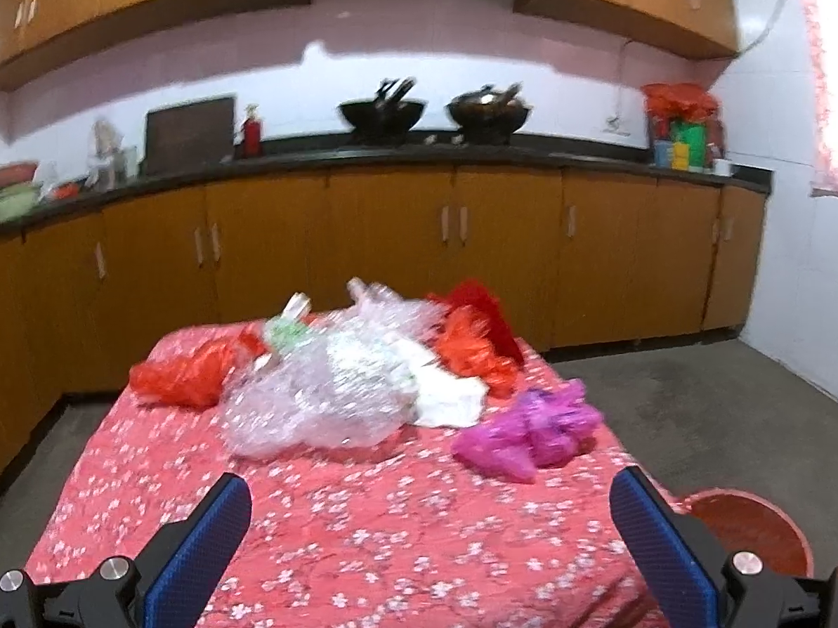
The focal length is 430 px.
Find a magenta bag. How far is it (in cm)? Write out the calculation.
Pixel: (528, 435)
Opposite edges: (509, 404), (546, 468)
Apparent span = √((546 − 509)² + (468 − 404)²) = 74 px
Physical span ≈ 6.5 cm
Depth = focal length × physical span ÷ apparent span = 430 × 6.5 ÷ 74 = 37.8 cm
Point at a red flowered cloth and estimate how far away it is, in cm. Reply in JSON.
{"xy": [363, 547], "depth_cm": 28.1}
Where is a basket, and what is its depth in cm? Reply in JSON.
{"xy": [749, 533], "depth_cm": 55.6}
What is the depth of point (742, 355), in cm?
165.8
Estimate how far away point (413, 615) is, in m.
0.235
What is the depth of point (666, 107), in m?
1.631
